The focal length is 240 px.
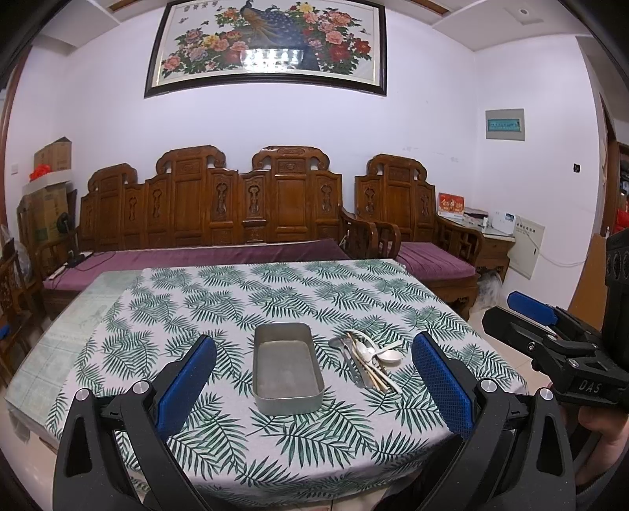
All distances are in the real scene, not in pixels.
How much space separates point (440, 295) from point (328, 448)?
47.45 inches

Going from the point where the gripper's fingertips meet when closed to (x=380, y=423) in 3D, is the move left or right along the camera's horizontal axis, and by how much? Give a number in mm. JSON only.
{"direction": "right", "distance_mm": 117}

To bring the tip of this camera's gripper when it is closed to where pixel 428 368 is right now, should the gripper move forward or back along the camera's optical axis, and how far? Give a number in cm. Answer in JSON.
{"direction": "back", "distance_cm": 3.6}

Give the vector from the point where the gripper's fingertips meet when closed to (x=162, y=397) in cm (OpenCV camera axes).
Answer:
(-5.5, 1.3, -6.5)

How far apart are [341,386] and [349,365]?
0.06 m

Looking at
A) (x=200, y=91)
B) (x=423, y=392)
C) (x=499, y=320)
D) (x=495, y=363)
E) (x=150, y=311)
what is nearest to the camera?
(x=499, y=320)

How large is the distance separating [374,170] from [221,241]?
1.18m

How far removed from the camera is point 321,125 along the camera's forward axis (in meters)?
1.48

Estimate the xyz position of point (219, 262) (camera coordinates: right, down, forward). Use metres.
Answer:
(-0.513, -0.025, 1.235)

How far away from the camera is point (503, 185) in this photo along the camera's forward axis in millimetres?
1510

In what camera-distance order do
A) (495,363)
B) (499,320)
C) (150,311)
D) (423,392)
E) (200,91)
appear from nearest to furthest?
(499,320) < (423,392) < (495,363) < (150,311) < (200,91)

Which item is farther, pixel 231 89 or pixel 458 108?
pixel 458 108

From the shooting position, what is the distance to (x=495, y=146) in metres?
1.49

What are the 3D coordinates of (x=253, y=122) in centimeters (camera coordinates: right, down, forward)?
(-41.1, -97.9, 138.5)

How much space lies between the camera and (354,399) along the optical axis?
402 millimetres

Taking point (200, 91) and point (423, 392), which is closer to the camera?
point (423, 392)

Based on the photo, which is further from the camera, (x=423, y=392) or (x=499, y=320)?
(x=423, y=392)

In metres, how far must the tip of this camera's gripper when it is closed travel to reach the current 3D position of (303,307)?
0.57

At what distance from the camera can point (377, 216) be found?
1694 mm

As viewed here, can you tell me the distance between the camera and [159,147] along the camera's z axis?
4.266 feet

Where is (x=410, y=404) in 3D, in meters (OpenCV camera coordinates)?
(0.185, 0.262, 0.383)

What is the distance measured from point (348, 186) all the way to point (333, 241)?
0.42 meters

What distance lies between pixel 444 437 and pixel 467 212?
1979mm

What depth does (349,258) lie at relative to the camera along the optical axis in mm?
1389

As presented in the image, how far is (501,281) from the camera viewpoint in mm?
1569

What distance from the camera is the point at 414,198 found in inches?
67.20

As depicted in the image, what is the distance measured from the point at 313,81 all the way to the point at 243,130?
61.2 centimetres
